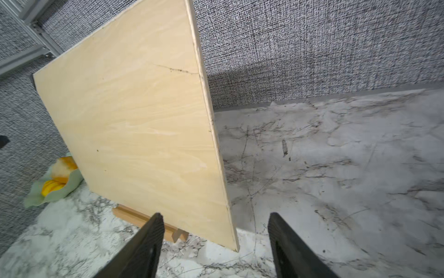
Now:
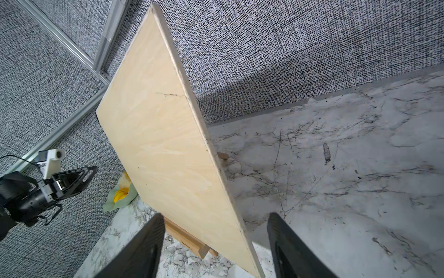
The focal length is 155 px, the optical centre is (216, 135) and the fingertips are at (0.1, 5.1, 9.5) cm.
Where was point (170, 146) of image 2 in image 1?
[160, 126]
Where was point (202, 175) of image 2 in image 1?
[196, 156]
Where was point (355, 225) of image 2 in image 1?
[304, 202]
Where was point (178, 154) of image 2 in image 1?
[171, 134]
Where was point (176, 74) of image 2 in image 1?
[193, 50]
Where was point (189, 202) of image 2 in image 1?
[170, 186]
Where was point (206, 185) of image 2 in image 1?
[199, 166]
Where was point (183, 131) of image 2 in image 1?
[185, 110]
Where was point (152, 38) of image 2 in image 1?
[171, 5]
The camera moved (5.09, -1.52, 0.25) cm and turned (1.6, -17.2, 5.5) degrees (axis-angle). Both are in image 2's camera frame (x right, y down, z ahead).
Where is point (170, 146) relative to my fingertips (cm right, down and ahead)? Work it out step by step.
In image 1: (160, 126)
Lens distortion: small
Without the rotation = (160, 126) rotated by (-1.6, 17.2, -5.5) degrees = (208, 134)
Shift in x = 208 − 170 = 38 px
Pixels from centre = 208 − 216 = -8 px
Depth = (focal length × move right − pixels from centre × move ahead) ÷ shift = (155 × 5.09 − (-8) × 0.25) ÷ 38 = (788.95 − (-2)) ÷ 38 = 790.95 ÷ 38 = 20.8 cm
Right of the camera = (x − centre x) × depth ÷ focal length = (170 − 216) × 20.8 ÷ 155 = -6.2 cm
Down from the camera = (y − centre y) × depth ÷ focal length = (146 − 135) × 20.8 ÷ 155 = 1.5 cm
Offset = (right, down, depth) − fingertips = (-6.2, 1.5, 20.8) − (0.1, 5.1, 9.5) = (-6.3, -3.6, 11.3) cm
Between the fingers? no
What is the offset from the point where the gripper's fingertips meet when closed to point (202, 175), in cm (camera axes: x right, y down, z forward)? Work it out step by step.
In image 1: (196, 156)
Lens distortion: small
Without the rotation = (196, 156) rotated by (-1.6, 17.2, -5.5) degrees = (245, 160)
Shift in x = 245 − 202 = 43 px
Pixels from centre = 245 − 216 = 29 px
Depth = (focal length × move right − pixels from centre × move ahead) ÷ shift = (155 × 5.09 − 29 × 0.25) ÷ 43 = (788.95 − 7.25) ÷ 43 = 781.7 ÷ 43 = 18.2 cm
Right of the camera ≈ -1.7 cm
Down from the camera ≈ 4.4 cm
Offset = (right, down, depth) − fingertips = (-1.7, 4.4, 18.2) − (0.1, 5.1, 9.5) = (-1.8, -0.7, 8.7) cm
Between the fingers? no
